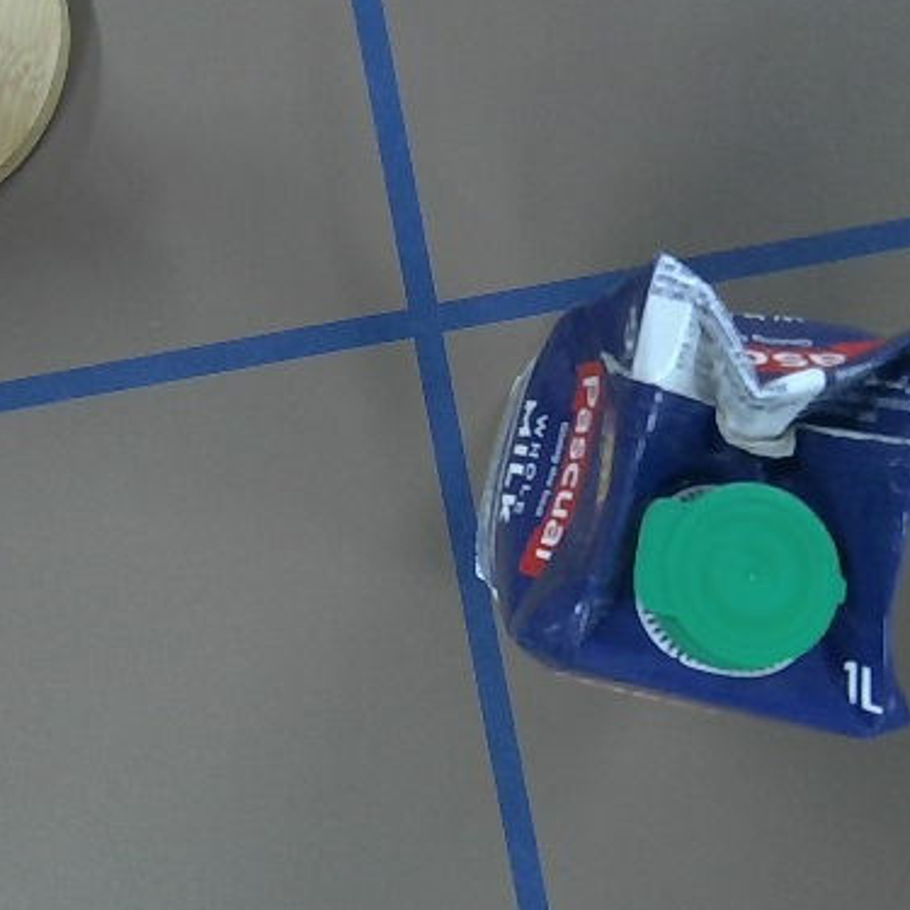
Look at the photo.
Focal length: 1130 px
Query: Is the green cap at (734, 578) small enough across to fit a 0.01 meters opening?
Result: nope
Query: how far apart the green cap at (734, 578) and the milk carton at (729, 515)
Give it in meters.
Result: About 0.011 meters.
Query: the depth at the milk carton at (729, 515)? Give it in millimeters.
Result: About 189 millimeters from the camera.
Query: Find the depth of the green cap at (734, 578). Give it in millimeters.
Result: The camera is 189 millimeters from the green cap at (734, 578).
